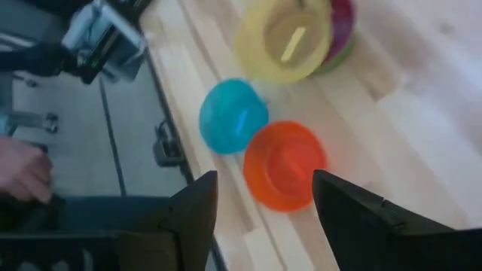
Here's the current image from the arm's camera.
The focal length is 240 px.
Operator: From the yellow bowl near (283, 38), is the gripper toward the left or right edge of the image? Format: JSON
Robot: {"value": "left"}
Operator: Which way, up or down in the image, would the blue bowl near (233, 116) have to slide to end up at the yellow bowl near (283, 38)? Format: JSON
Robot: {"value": "up"}
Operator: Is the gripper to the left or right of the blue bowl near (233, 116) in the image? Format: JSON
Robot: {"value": "right"}
